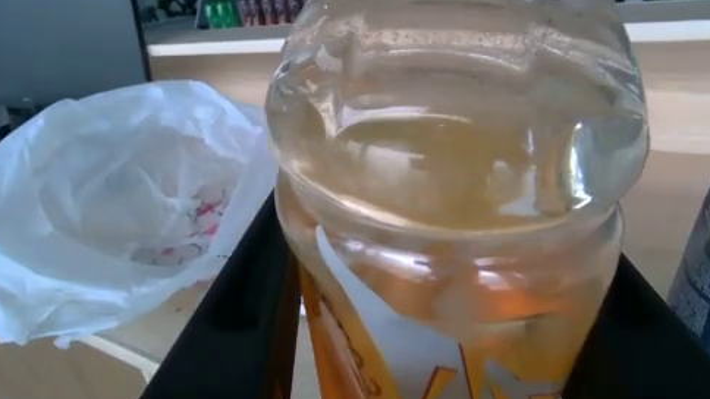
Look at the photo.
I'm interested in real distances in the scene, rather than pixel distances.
The spot at 52,154 and the spot at 222,137 sit about 7.1 inches from each other.
The spot at 148,60 and the spot at 27,275 sit about 22.5 inches from each other.
The spot at 685,238 and the spot at 60,72 sit about 38.0 inches from each other.
Weighing the spot at 222,137 against the spot at 685,238 for camera distance, the nearer is the spot at 685,238.
Along the camera's viewing axis, the spot at 148,60 is 34.1 inches out.
In this image, the depth of the spot at 60,72 is roughly 33.7 inches.
Looking through the camera, the spot at 52,154 is about 19.4 inches away.
The camera is separated from the spot at 27,275 by 15.5 inches.
